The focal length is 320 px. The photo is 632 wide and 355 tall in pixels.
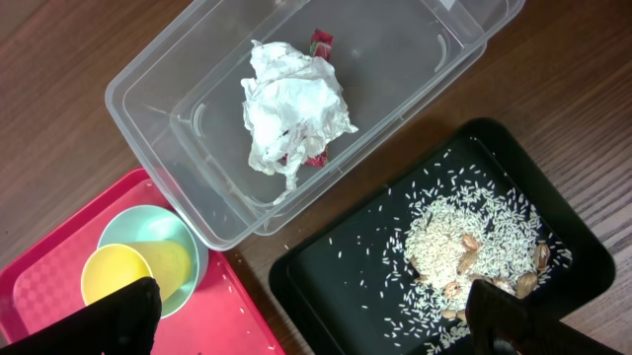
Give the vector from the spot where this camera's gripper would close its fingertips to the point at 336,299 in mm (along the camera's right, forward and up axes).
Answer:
(25, 252, -98)

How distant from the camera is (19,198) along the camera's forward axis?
16.35 inches

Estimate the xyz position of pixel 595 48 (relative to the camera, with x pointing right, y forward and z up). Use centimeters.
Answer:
(28.2, 31.7, 12.8)

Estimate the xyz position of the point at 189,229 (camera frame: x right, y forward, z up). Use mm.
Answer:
(-124, 319, -53)

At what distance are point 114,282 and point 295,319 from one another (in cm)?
18.3

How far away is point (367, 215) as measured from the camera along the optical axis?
34.4cm

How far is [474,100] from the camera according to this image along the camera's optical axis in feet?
1.095

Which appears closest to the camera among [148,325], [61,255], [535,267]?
[148,325]

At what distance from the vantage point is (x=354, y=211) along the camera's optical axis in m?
0.345

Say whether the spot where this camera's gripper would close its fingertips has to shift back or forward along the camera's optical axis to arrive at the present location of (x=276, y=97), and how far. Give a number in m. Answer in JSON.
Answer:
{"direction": "forward", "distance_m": 0.214}

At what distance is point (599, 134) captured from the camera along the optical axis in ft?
1.030

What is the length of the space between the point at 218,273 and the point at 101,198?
0.168 meters

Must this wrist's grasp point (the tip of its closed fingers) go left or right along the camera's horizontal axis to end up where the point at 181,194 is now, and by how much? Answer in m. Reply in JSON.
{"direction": "left", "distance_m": 0.113}

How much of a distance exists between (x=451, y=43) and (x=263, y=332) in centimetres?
37.4

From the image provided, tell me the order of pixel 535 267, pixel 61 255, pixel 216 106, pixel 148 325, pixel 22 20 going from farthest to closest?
1. pixel 22 20
2. pixel 61 255
3. pixel 216 106
4. pixel 535 267
5. pixel 148 325

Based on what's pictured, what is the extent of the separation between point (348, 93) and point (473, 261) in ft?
0.719

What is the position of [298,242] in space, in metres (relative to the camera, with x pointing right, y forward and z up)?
(-0.016, 0.356, -0.073)

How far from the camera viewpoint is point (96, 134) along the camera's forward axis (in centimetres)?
40.1

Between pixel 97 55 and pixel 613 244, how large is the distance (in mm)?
618

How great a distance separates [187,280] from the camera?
0.331 m

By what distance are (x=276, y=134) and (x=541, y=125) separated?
0.882ft

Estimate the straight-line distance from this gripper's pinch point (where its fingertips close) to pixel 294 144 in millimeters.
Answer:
237

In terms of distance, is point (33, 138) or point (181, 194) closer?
point (181, 194)

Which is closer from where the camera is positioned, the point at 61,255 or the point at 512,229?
the point at 512,229

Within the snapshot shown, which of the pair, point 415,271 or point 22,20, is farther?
point 22,20

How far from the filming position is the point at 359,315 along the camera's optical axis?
1.123ft

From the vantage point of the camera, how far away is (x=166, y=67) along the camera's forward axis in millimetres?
305
